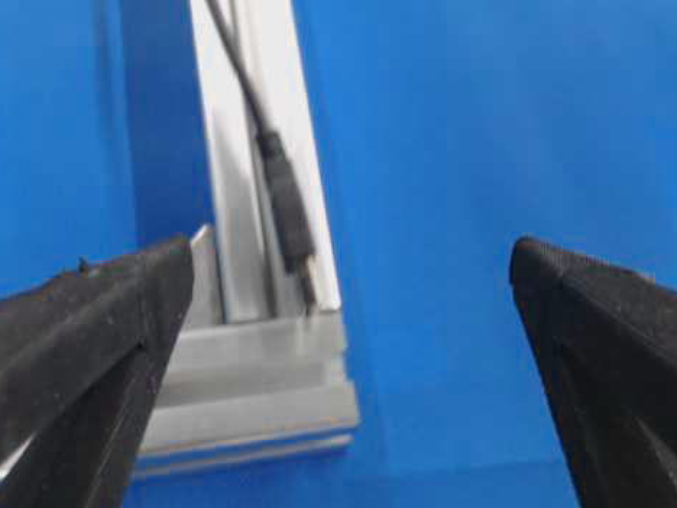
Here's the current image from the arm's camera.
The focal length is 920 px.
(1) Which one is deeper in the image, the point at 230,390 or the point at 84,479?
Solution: the point at 230,390
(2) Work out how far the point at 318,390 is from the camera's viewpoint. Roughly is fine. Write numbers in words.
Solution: two hundred thirty-three millimetres
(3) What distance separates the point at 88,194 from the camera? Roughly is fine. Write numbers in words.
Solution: two hundred seventy-three millimetres
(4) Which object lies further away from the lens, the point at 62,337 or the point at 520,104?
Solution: the point at 520,104
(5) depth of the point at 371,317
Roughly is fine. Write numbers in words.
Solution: two hundred sixty-eight millimetres
